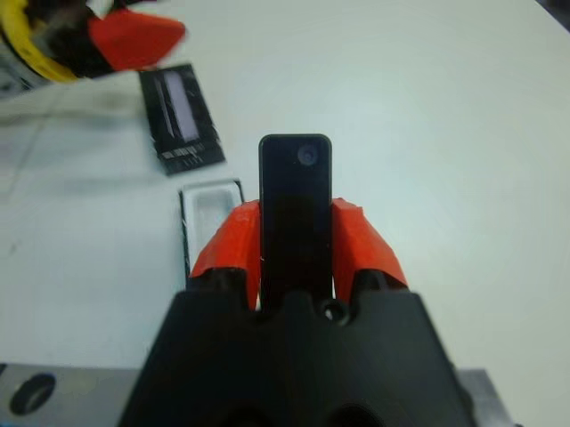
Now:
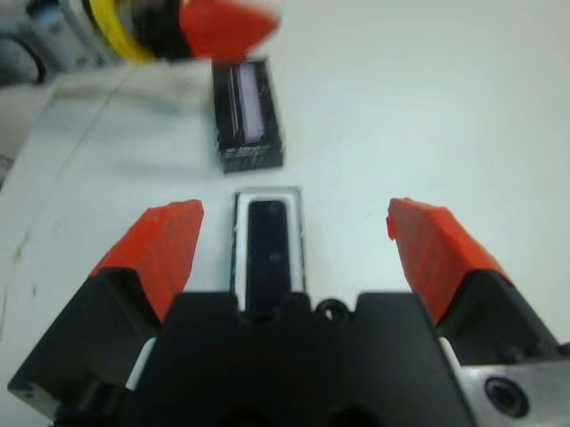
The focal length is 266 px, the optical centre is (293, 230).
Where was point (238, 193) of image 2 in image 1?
[182, 191]
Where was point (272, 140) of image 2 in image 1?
[206, 139]
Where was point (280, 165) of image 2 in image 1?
[218, 160]
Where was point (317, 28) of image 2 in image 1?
[239, 26]
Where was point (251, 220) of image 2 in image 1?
[198, 214]
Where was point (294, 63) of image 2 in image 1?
[221, 62]
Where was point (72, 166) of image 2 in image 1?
[17, 191]
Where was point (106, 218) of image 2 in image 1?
[59, 234]
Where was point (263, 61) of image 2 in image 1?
[188, 65]
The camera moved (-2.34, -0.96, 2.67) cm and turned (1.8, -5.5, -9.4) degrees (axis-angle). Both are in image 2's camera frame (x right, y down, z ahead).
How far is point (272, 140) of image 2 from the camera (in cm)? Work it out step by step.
Match in image 1: (206, 139)
Lens distortion: small
Without the rotation = (206, 139) rotated by (-1.8, 5.5, 9.4) degrees = (249, 140)
Disparity in x = 249 − 272 = -23 px
Pixels from centre = 249 − 293 = -44 px
Depth = (focal length × move right − pixels from centre × move ahead) ÷ disparity = (266 × (-2.34) − (-44) × 2.67) ÷ (-23) = (-622.44 − (-117.48)) ÷ (-23) = -504.96 ÷ (-23) = 22.0 cm
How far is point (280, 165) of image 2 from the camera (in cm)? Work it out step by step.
Match in image 1: (218, 160)
Lens distortion: small
Without the rotation = (218, 160) rotated by (-1.8, 5.5, 9.4) degrees = (257, 161)
Disparity in x = 257 − 280 = -23 px
Pixels from centre = 257 − 293 = -36 px
Depth = (focal length × move right − pixels from centre × move ahead) ÷ disparity = (266 × (-2.34) − (-36) × 2.67) ÷ (-23) = (-622.44 − (-96.12)) ÷ (-23) = -526.32 ÷ (-23) = 22.9 cm
